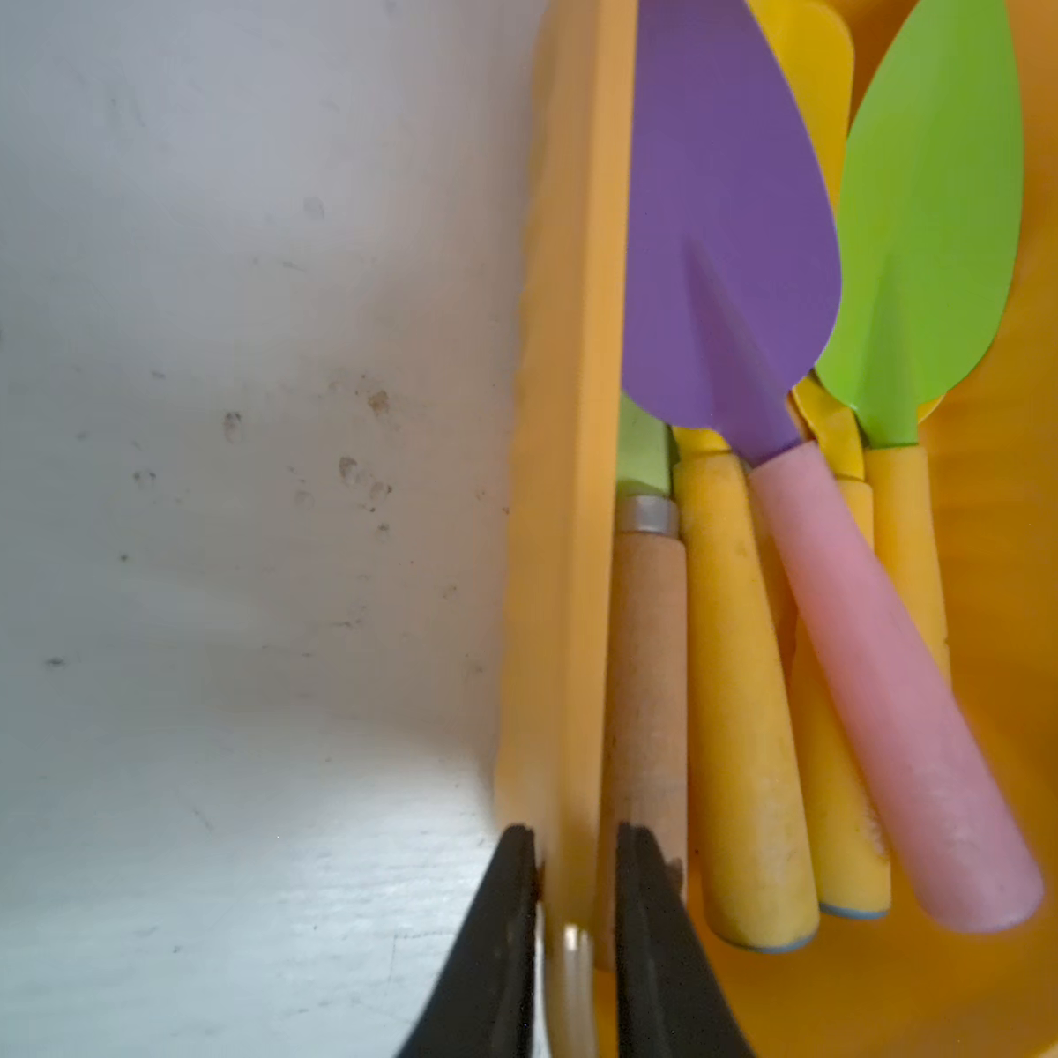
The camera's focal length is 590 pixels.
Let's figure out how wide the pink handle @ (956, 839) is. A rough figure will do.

About 2 centimetres.

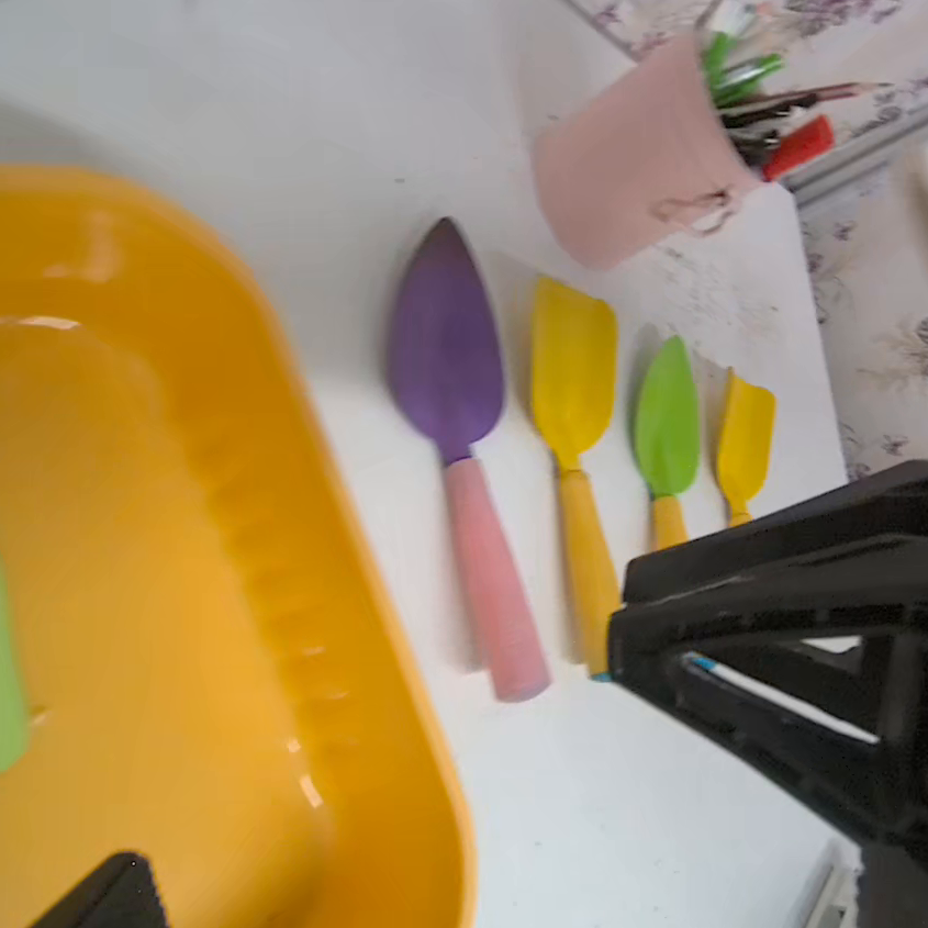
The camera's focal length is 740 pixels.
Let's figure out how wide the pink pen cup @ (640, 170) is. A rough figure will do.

About 12 centimetres.

